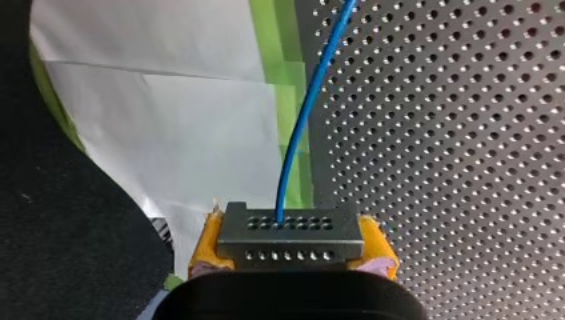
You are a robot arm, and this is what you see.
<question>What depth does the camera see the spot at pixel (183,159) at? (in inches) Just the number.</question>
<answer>24.3</answer>
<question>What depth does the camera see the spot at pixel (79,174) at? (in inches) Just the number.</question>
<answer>26.7</answer>
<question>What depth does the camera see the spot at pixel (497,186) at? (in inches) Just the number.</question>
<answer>16.9</answer>
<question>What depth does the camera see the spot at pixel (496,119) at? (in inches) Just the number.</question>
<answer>15.6</answer>
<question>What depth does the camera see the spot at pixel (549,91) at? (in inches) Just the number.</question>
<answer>14.3</answer>
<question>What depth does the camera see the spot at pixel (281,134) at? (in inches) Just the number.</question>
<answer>19.8</answer>
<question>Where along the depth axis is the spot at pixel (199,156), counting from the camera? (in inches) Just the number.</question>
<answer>23.5</answer>
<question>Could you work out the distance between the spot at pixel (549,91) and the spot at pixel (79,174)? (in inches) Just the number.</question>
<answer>26.4</answer>
